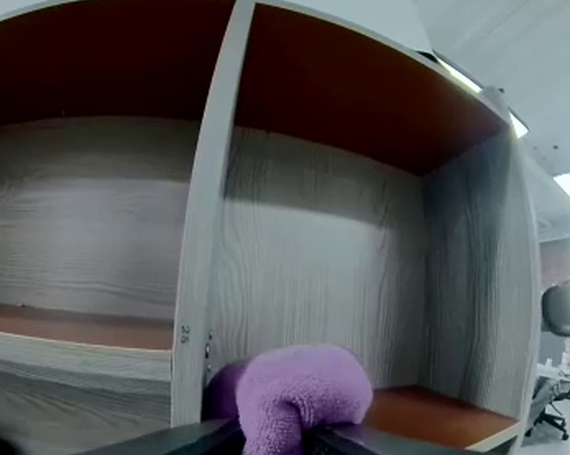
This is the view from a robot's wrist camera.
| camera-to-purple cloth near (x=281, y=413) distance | 6.8 centimetres. |
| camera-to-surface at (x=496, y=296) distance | 18.4 centimetres. |
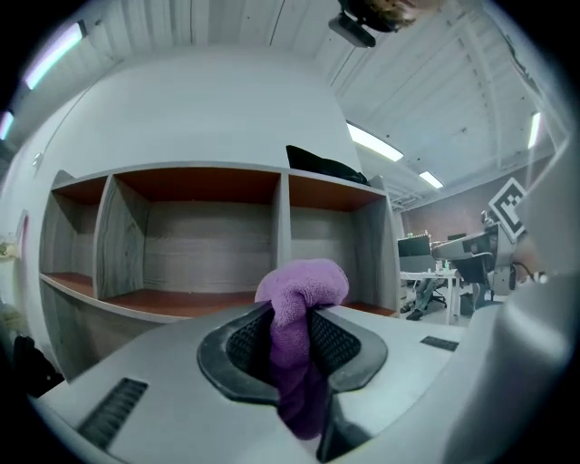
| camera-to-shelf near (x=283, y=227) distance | 19.0 centimetres. |
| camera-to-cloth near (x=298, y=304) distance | 8.1 centimetres. |
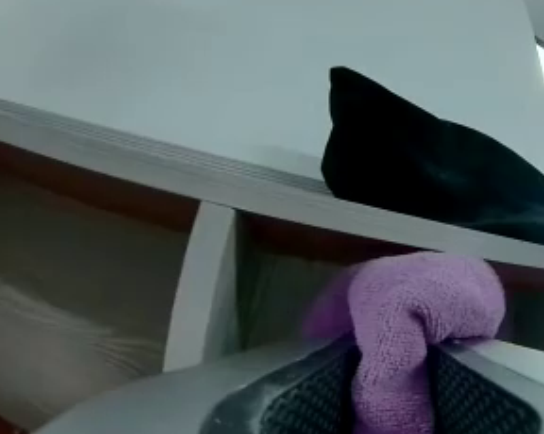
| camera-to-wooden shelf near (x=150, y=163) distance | 10.5 centimetres. |
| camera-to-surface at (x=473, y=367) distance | 6.0 centimetres. |
